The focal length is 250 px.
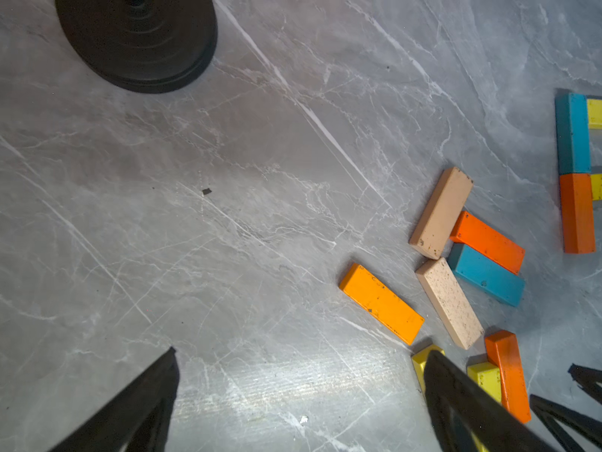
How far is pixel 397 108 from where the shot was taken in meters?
0.259

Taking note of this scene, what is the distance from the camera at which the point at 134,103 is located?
0.677 feet

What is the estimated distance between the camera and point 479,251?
26.0cm

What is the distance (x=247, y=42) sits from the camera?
228 mm

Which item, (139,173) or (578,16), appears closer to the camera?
(139,173)

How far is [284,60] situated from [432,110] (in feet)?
0.537

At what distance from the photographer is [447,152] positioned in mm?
271

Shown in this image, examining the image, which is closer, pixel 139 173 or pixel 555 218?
pixel 139 173

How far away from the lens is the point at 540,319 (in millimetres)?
292

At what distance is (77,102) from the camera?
0.649 feet

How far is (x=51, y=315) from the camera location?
0.191m

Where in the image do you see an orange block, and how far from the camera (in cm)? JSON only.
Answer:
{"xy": [577, 213], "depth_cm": 29.4}

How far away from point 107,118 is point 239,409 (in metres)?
0.249

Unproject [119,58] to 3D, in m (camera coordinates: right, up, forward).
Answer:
(-0.138, 0.119, 0.192)

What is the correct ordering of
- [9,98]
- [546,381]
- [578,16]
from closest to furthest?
[9,98]
[546,381]
[578,16]

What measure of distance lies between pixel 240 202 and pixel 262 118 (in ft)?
0.244

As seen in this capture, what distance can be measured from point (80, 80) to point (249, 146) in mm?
136

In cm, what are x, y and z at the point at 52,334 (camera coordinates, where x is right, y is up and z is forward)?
(-18.5, -7.6, 19.1)
